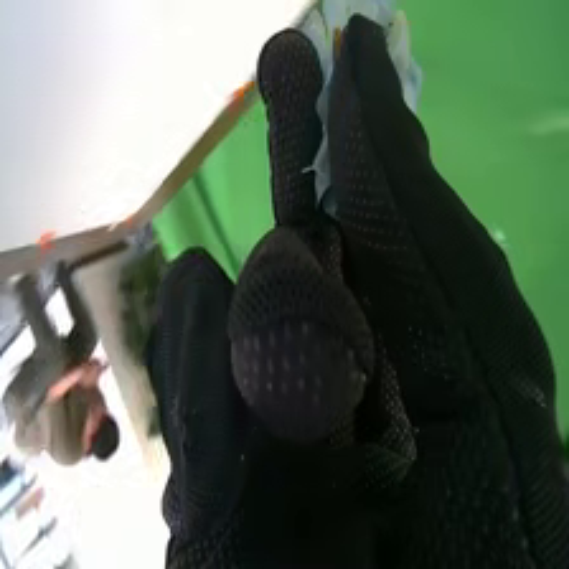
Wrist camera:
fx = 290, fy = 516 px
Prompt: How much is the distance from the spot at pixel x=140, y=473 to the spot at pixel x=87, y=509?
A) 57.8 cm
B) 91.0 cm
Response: A

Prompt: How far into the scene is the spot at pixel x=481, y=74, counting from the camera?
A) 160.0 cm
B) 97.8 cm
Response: B

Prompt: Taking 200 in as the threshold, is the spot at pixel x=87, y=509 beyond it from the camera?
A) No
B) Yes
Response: A

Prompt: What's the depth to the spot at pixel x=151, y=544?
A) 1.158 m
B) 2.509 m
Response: B

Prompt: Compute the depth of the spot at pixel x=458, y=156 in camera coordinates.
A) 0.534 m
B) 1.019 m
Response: B

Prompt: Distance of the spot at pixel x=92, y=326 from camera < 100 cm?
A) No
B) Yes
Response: A

